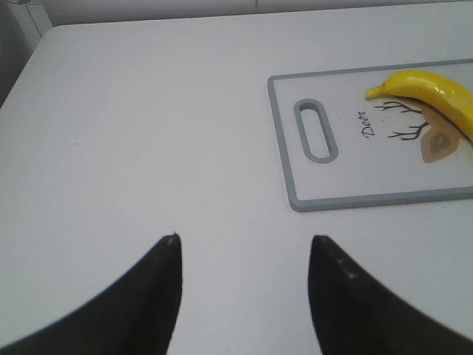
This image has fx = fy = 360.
### Okay so which is closer to the fingers, the banana or the cutting board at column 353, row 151?
the cutting board

